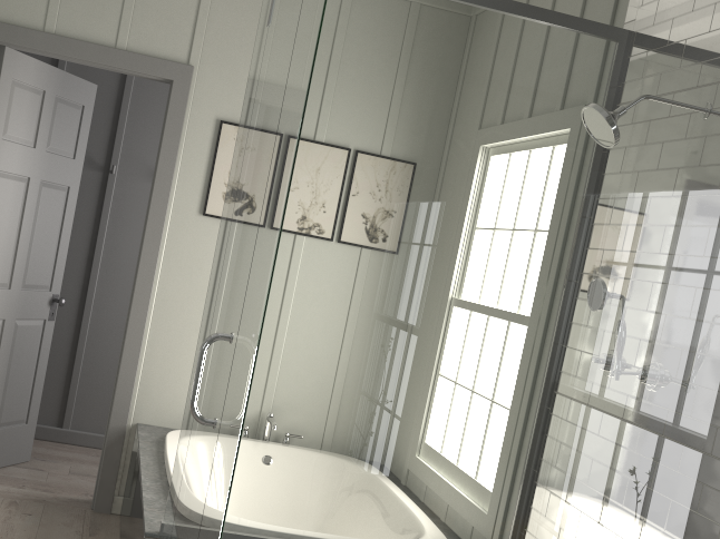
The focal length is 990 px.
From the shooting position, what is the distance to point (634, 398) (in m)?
2.11

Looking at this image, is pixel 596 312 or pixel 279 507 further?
pixel 596 312

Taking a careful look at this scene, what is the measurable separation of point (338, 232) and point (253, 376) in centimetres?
33

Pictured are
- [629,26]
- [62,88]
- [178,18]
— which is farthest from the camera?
[62,88]

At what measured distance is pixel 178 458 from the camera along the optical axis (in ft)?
9.77

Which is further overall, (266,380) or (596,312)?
(596,312)

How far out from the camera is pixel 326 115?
1.92m

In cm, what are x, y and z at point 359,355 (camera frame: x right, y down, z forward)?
(0, 17, 196)

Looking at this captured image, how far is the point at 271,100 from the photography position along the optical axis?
7.92ft

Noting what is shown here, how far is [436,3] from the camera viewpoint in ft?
6.43

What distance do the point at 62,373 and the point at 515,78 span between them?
4.52m

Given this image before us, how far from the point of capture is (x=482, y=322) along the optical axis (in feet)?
6.62

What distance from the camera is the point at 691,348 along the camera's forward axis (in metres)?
2.13

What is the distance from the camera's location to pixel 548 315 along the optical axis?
6.74ft

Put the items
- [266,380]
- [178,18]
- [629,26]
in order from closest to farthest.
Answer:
[266,380] → [629,26] → [178,18]

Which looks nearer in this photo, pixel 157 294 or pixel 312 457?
pixel 312 457

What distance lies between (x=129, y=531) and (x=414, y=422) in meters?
2.18

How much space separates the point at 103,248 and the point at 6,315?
1.11 m

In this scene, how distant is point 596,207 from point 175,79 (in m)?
3.01

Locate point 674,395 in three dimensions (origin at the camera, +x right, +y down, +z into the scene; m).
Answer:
(0.66, 0.27, 2.13)

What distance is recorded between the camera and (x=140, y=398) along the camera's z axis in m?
4.70

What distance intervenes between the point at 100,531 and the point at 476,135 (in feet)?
10.3

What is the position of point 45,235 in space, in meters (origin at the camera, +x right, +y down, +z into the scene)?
(-1.65, -0.18, 5.07)
